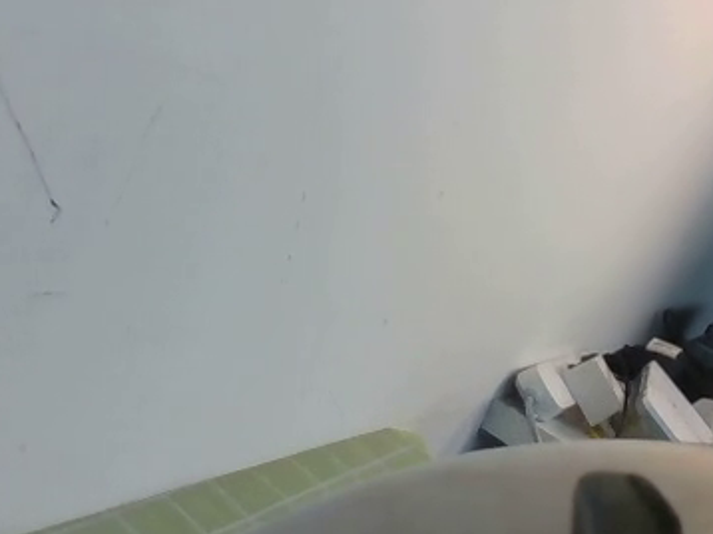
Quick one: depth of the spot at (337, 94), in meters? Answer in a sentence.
The z-distance from the camera to the spot at (337, 94) is 0.598 meters.

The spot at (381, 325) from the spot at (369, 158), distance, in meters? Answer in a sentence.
The direct distance between the spot at (381, 325) and the spot at (369, 158) works out to 0.171 meters.

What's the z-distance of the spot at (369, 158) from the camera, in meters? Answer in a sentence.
Looking through the camera, the spot at (369, 158) is about 0.659 meters away.

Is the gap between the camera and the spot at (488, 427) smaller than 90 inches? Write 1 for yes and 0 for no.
1

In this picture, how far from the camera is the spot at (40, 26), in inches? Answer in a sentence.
The spot at (40, 26) lies at roughly 17.0 inches from the camera.

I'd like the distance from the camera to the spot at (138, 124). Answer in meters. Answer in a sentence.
The camera is separated from the spot at (138, 124) by 0.499 meters.

